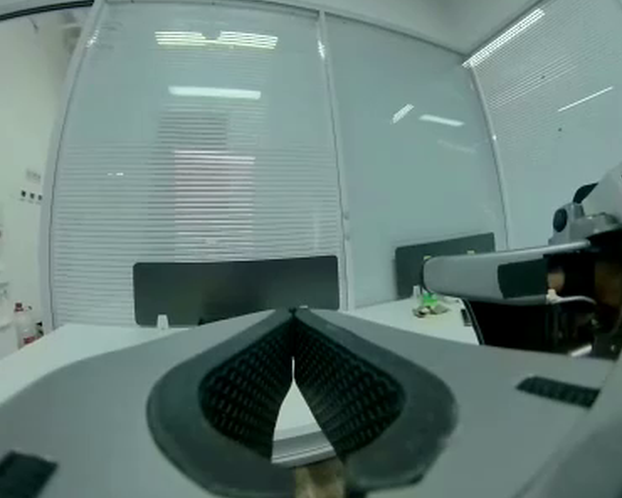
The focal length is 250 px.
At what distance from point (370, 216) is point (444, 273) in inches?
40.76

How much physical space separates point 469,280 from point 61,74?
1.59 meters

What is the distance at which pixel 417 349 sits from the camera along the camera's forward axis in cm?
8.4

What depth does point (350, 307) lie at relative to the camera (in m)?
1.13

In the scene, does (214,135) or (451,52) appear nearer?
(214,135)

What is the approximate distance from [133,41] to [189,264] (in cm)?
109.0

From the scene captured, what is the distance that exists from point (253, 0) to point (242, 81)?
0.57m

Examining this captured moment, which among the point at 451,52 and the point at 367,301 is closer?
the point at 367,301

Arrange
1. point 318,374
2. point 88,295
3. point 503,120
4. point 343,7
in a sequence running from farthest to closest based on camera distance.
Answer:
point 503,120
point 343,7
point 88,295
point 318,374

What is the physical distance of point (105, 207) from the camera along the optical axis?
0.79 metres

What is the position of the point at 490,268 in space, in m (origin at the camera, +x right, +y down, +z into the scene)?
(0.106, 0.016, 0.139)

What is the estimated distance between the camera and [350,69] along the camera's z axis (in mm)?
1125

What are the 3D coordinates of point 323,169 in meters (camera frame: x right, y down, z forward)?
(0.060, -0.352, 1.085)

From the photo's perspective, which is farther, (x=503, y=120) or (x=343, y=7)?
(x=503, y=120)

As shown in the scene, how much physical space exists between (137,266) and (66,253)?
31.4 centimetres

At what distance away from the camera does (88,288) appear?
30.67 inches

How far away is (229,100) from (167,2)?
0.73m

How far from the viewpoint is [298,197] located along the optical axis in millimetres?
1050

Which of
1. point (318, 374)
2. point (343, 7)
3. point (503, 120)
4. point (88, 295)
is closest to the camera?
point (318, 374)

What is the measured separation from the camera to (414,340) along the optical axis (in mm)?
89

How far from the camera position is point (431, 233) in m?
1.29

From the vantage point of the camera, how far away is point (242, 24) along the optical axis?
92.8cm

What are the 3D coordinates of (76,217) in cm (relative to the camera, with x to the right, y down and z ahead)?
(-90.2, -7.0, 74.7)
